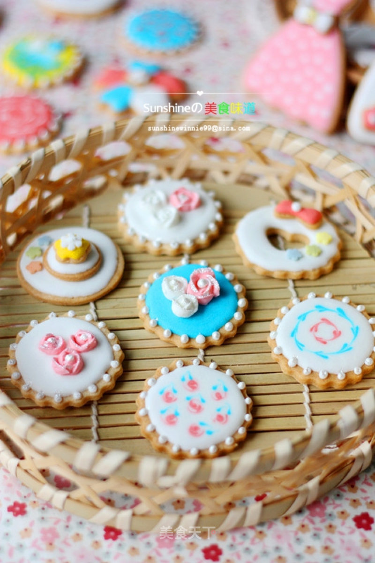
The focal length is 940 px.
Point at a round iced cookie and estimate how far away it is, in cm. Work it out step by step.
Pixel: (65, 360)
Edge pixels: (7, 367), (123, 355)
Size in the image = √((123 - 7)² + (367 - 355)²) = 117 px
True size ≈ 5.6 cm
Depth = focal length × true size / size in the image = 940 × 5.6 / 117 = 45.0 cm
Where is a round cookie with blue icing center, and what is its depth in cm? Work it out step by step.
Pixel: (193, 305)
Edge pixels: (138, 304), (246, 306)
Size in the image = √((246 - 138)² + (306 - 304)²) = 108 px
True size ≈ 5.5 cm
Depth = focal length × true size / size in the image = 940 × 5.5 / 108 = 47.9 cm
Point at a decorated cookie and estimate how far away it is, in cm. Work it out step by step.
Pixel: (193, 409)
Edge pixels: (137, 405), (251, 415)
Size in the image = √((251 - 137)² + (415 - 405)²) = 114 px
True size ≈ 5.3 cm
Depth = focal length × true size / size in the image = 940 × 5.3 / 114 = 43.7 cm
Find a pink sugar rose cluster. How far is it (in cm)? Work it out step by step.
Pixel: (66, 352)
Edge pixels: (44, 353), (97, 343)
Size in the image = √((97 - 44)² + (353 - 343)²) = 54 px
True size ≈ 2.6 cm
Depth = focal length × true size / size in the image = 940 × 2.6 / 54 = 45.3 cm
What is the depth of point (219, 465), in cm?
38.9
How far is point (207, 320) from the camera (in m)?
0.476
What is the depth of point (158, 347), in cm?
47.7
